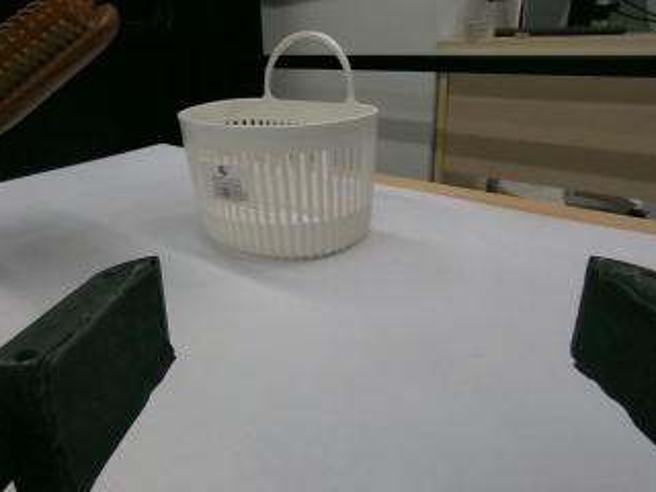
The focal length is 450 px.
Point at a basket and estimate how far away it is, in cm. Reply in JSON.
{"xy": [279, 152], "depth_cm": 29.5}
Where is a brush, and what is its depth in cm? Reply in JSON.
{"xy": [44, 44], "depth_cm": 28.8}
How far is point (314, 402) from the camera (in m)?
0.205
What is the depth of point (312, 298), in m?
0.286
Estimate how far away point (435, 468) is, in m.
0.171
